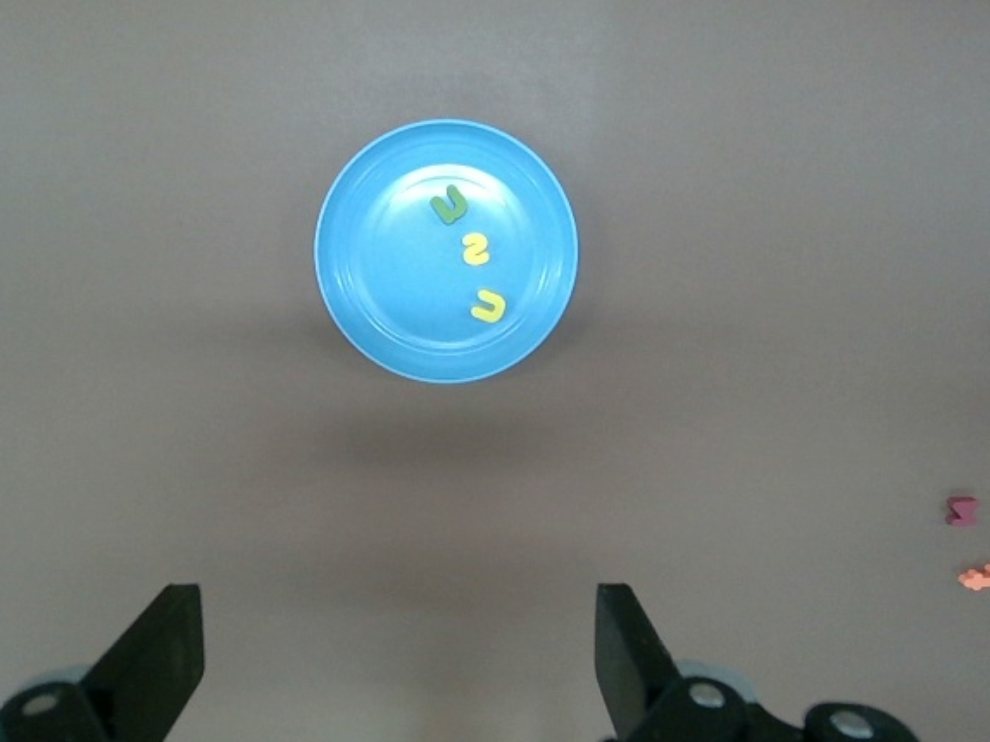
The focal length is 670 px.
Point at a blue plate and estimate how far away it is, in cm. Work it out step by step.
Pixel: (385, 294)
Edges: (314, 251), (578, 251)
Apparent size = 578 - 314 = 264 px
Physical size ≈ 19.8 cm
Distance from the camera = focal length · physical size / apparent size = 670 · 19.8 / 264 = 50.2 cm
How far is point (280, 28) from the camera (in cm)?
48.6
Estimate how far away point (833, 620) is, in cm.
59.7
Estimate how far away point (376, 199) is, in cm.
50.6
